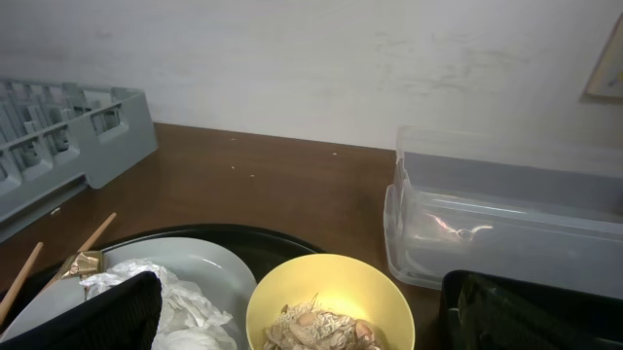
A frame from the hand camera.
> For this image, determine the depth of the point at [133, 136]. A rough figure will do. Answer in a sentence.
The point at [133, 136] is at a depth of 51 cm.
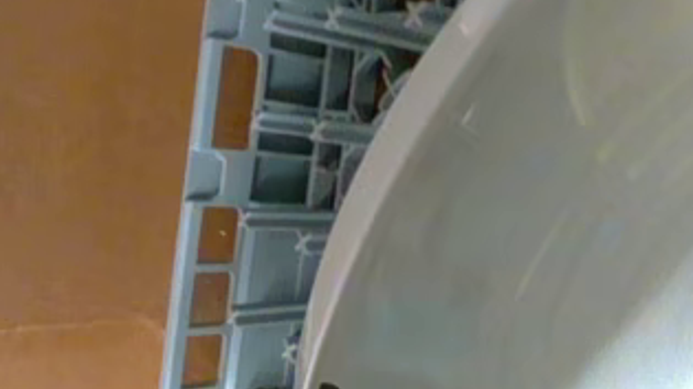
> For this image, determine the depth of the point at [280, 45]. A rough figure will do. Answer in a sentence.
The point at [280, 45] is at a depth of 44 cm.
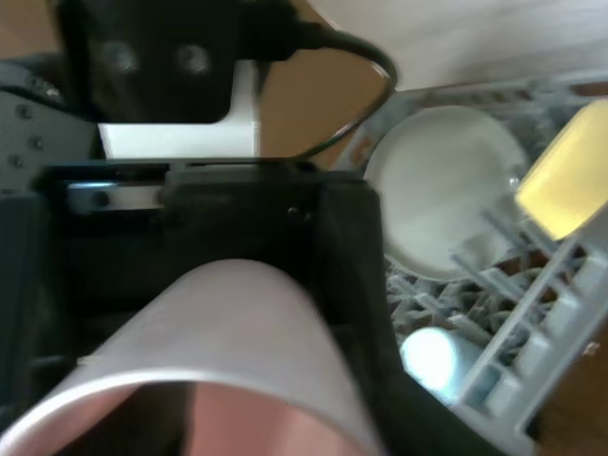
> For this image, determine the depth of the point at [39, 373]. A rough figure will do. Answer in a sentence.
The point at [39, 373] is at a depth of 9 cm.
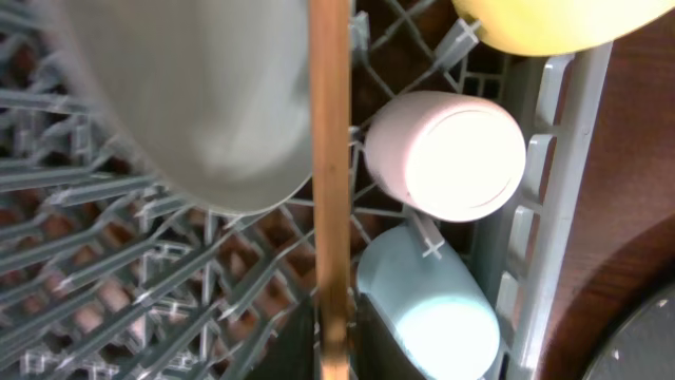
> For this image, determine the depth of the point at [68, 147]. A rough figure will do. Answer in a sentence.
The point at [68, 147] is at a depth of 28 cm.
